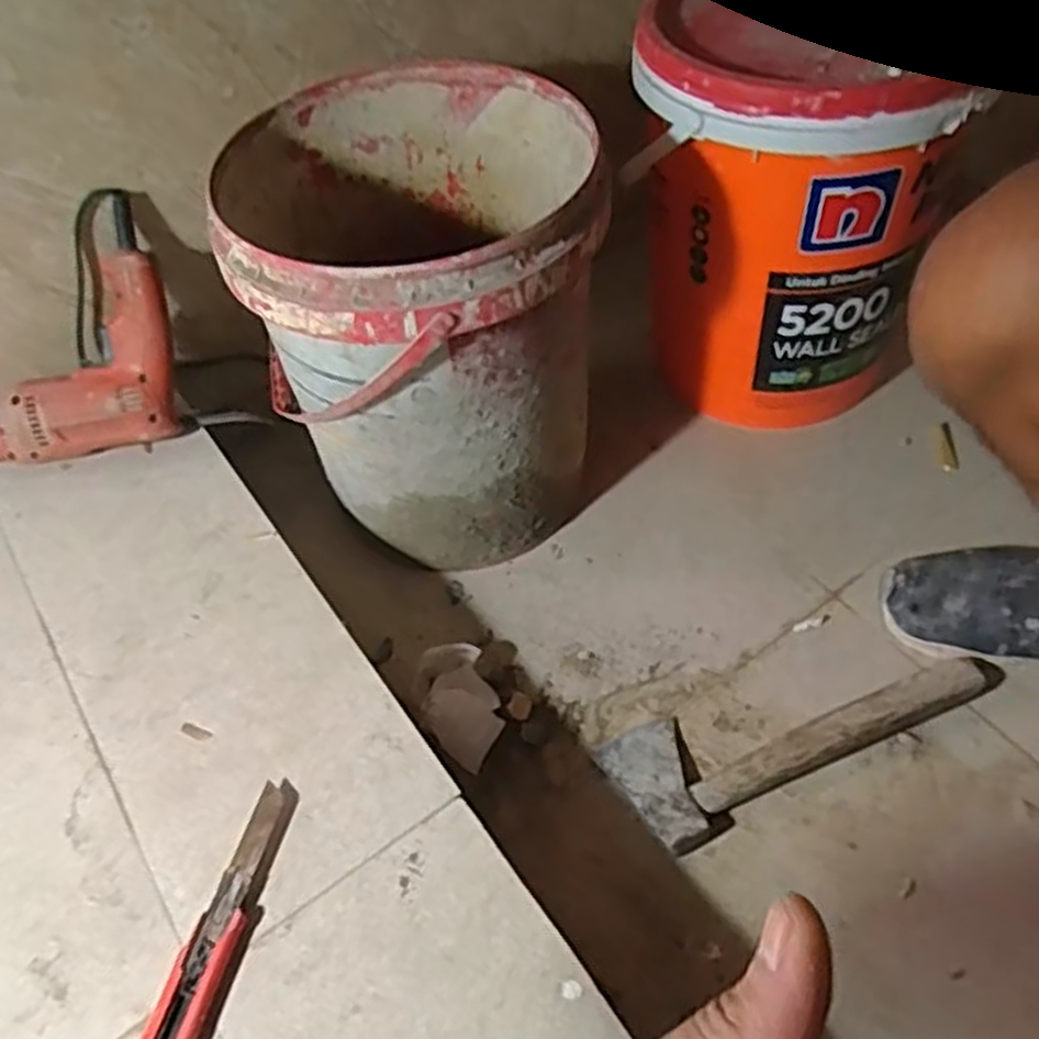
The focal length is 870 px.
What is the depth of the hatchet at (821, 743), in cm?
73.1
